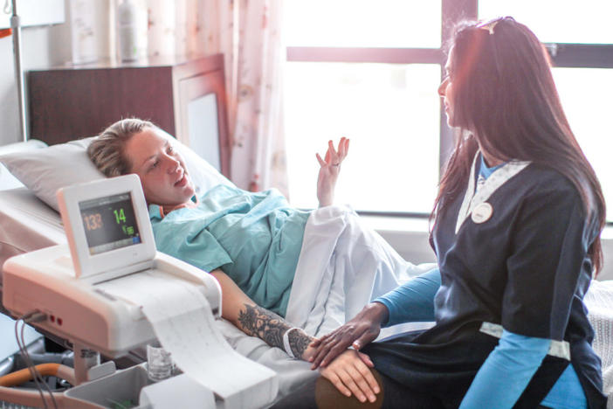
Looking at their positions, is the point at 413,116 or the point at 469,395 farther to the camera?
the point at 413,116

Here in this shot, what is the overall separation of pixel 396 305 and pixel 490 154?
0.40 metres

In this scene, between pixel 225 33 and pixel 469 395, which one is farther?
pixel 225 33

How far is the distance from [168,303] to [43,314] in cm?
22

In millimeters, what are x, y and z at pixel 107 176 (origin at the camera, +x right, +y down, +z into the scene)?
(-551, -76, 1896)

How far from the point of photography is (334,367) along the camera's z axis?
1.37 metres

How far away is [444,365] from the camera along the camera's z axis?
1296 millimetres

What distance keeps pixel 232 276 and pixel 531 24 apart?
258 cm

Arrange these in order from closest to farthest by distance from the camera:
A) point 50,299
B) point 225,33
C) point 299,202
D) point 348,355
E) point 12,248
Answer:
1. point 50,299
2. point 348,355
3. point 12,248
4. point 225,33
5. point 299,202

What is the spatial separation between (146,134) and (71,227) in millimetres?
873

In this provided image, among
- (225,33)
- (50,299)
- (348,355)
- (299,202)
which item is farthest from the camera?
(299,202)

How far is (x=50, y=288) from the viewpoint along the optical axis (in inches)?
43.3

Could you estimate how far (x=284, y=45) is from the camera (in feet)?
9.67

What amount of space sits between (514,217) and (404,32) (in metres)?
4.27

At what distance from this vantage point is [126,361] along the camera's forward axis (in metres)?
1.54

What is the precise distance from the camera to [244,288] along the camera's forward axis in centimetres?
177

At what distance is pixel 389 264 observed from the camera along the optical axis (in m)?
1.82

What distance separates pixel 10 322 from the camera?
2414 mm

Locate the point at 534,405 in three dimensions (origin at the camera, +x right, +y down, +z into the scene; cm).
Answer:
(40, 35, 121)

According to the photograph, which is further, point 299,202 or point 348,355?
point 299,202

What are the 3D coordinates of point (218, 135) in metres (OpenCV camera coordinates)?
(-0.39, -0.30, 3.00)

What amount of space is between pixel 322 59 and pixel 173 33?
2.21 ft

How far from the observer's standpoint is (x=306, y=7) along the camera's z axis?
4941 mm
